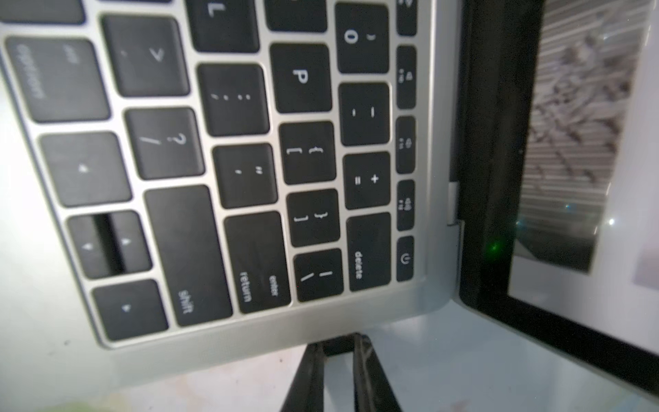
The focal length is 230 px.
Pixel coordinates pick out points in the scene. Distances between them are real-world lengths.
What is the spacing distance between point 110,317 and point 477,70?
0.431ft

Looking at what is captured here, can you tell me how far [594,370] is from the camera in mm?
62

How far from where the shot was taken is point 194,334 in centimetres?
7.1

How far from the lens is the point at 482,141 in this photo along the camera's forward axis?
0.254 ft

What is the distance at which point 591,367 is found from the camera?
6.3 cm

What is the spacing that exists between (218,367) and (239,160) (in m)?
0.075

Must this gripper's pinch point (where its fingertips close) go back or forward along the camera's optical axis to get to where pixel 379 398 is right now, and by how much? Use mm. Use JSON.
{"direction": "back", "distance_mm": 34}

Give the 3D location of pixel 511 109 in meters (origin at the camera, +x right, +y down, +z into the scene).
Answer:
(0.056, -0.030, 0.072)

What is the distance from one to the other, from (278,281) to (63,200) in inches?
2.24

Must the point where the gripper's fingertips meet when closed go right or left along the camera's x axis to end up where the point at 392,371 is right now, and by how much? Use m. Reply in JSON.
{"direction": "right", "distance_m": 0.028}

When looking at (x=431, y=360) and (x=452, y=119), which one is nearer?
(x=452, y=119)

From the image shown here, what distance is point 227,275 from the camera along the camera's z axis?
2.74 inches

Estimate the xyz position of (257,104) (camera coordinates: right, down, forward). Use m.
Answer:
(-0.020, -0.028, 0.063)

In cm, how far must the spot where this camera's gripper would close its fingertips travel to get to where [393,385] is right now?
4.2

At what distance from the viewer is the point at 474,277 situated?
0.087m

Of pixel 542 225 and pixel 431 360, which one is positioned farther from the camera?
pixel 431 360

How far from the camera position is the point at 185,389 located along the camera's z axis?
3.45 inches

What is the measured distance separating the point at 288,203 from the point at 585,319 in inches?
3.46

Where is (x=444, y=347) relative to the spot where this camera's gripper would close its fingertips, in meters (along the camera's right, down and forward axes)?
(0.054, 0.011, 0.018)

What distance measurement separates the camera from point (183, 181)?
0.062 meters

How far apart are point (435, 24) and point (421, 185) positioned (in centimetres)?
4.6

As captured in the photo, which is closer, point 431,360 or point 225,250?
point 225,250

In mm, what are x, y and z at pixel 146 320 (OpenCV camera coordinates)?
(-54, 29, 67)

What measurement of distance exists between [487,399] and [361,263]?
12.1 centimetres

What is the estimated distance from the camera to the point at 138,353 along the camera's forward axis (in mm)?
68

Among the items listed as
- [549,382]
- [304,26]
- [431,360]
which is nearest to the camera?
[304,26]

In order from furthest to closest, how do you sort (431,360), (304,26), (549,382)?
(549,382) > (431,360) > (304,26)
